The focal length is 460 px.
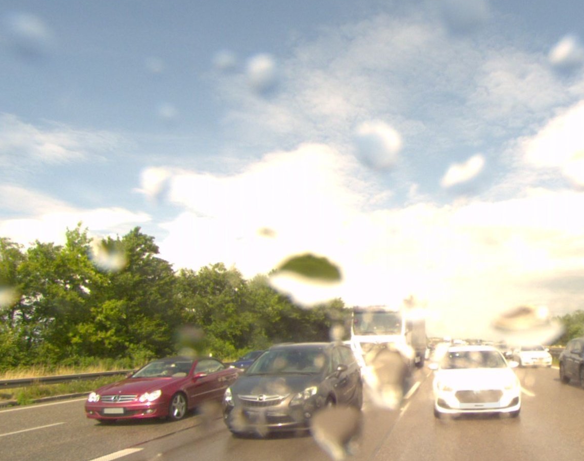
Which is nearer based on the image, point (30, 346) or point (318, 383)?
point (318, 383)

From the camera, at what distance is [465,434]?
7365 millimetres

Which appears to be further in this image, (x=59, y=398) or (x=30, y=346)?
(x=30, y=346)

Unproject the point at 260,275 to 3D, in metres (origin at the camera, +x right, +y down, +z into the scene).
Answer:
(-2.85, 4.79, 53.19)

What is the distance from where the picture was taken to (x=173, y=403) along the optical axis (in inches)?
414

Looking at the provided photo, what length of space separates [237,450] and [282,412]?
107 centimetres

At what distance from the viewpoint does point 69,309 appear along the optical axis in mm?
26434

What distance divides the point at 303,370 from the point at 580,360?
862cm

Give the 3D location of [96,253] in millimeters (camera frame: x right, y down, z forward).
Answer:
(-10338, 1690, 31250)

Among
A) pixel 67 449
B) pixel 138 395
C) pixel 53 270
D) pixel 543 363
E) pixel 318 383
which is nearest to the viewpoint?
pixel 318 383

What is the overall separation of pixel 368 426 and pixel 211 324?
35.6 m

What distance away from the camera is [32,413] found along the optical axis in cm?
1508

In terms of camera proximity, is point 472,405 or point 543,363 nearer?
point 472,405

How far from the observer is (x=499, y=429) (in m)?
7.46

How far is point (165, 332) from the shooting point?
32054 millimetres

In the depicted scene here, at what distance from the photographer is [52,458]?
324 inches

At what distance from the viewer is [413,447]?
21.7 ft

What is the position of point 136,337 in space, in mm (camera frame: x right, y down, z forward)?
(-8330, 6241, 29386)

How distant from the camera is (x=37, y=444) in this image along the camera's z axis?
9618 mm

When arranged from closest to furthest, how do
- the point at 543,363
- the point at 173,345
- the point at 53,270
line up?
the point at 543,363 → the point at 53,270 → the point at 173,345

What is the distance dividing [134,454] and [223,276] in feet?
127

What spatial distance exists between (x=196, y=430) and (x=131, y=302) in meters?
22.0

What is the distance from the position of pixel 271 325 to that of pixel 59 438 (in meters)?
39.1
